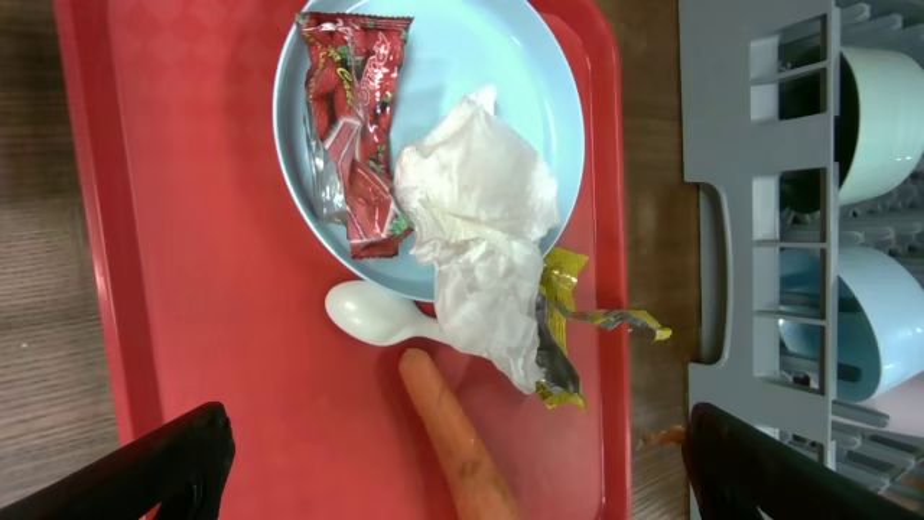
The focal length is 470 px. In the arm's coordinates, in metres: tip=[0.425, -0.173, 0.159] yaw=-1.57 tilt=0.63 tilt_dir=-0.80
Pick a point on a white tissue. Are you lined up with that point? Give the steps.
White tissue: at (477, 188)
Where the gripper would land if lowered vertically: (309, 315)
Error right in the image ≈ 0.070 m
Error up in the image ≈ 0.065 m
Image right, in the arm's axes = (cos(yaw), sin(yaw)) = (cos(-1.57), sin(-1.57)) = (0.001, -1.000)
Image up, in the arm's axes = (-sin(yaw), cos(yaw)) = (1.000, 0.001)
Move = error right × image right + error up × image up = 0.070 × (0.001, -1.000) + 0.065 × (1.000, 0.001) = (0.065, -0.070) m
New position = tip + move = (0.425, -0.173) + (0.065, -0.070) = (0.490, -0.243) m
Distance to move = √(0.065² + (-0.070)²) = 0.096 m
Lined up (within 0.02 m)? 0.096 ≥ 0.02, so no
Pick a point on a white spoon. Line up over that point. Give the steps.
White spoon: at (377, 317)
Where the gripper would land if lowered vertically: (309, 315)
Error right in the image ≈ 0.033 m
Error up in the image ≈ -0.001 m
Image right, in the arm's axes = (cos(yaw), sin(yaw)) = (cos(-1.57), sin(-1.57)) = (0.001, -1.000)
Image up, in the arm's axes = (-sin(yaw), cos(yaw)) = (1.000, 0.001)
Move = error right × image right + error up × image up = 0.033 × (0.001, -1.000) + (-0.001) × (1.000, 0.001) = (-0.001, -0.033) m
New position = tip + move = (0.425, -0.173) + (-0.001, -0.033) = (0.424, -0.206) m
Distance to move = √((-0.001)² + (-0.033)²) = 0.033 m
Lined up already (within 0.02 m)? 0.033 ≥ 0.02, so no
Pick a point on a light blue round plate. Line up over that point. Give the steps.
Light blue round plate: at (482, 42)
Where the gripper would land if lowered vertically: (309, 315)
Error right in the image ≈ 0.098 m
Error up in the image ≈ 0.158 m
Image right, in the arm's axes = (cos(yaw), sin(yaw)) = (cos(-1.57), sin(-1.57)) = (0.001, -1.000)
Image up, in the arm's axes = (-sin(yaw), cos(yaw)) = (1.000, 0.001)
Move = error right × image right + error up × image up = 0.098 × (0.001, -1.000) + 0.158 × (1.000, 0.001) = (0.158, -0.098) m
New position = tip + move = (0.425, -0.173) + (0.158, -0.098) = (0.583, -0.271) m
Distance to move = √(0.158² + (-0.098)²) = 0.186 m
Lined up already (within 0.02 m)? 0.186 ≥ 0.02, so no
